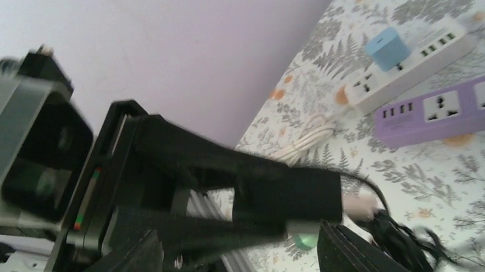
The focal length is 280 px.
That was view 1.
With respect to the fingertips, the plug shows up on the right side of the frame.
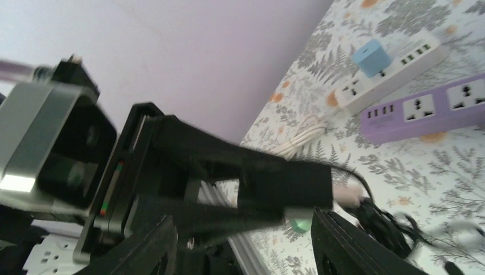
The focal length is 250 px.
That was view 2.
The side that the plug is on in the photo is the right.
